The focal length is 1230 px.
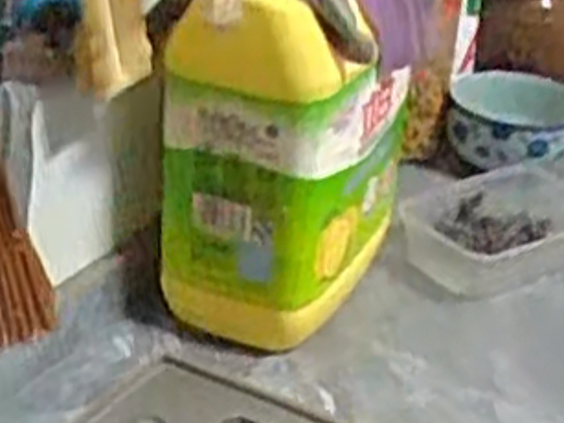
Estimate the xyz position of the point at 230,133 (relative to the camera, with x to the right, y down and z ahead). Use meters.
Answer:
(-0.034, -0.051, 0.804)

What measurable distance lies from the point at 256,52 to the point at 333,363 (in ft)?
0.772

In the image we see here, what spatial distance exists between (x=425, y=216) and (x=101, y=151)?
12.09 inches

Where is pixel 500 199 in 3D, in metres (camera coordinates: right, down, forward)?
(0.180, -0.009, 1.020)

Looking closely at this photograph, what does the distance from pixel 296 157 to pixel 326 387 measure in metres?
0.168

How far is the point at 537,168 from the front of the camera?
3.561 ft

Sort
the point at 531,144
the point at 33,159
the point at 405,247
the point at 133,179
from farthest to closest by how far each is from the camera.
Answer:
the point at 531,144 → the point at 405,247 → the point at 133,179 → the point at 33,159

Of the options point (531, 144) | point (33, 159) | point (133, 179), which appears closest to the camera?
point (33, 159)

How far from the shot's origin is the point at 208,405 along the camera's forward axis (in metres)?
0.839

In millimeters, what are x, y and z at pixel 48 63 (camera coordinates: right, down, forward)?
(-144, -91, 760)

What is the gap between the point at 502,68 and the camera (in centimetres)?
120.1

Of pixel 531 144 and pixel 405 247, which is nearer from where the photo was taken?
pixel 405 247

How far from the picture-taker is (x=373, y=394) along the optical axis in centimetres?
86.0

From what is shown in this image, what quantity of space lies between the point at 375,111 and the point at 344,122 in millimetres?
56

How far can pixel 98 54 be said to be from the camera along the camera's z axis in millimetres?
782

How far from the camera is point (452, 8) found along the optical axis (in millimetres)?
1149

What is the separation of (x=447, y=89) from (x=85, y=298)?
42.3 cm

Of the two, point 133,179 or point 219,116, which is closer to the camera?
point 219,116

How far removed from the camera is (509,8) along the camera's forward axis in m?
1.193

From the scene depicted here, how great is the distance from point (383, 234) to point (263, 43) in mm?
199

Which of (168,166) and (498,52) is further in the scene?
(498,52)

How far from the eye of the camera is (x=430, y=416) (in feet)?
2.755

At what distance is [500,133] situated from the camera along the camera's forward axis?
1.098m
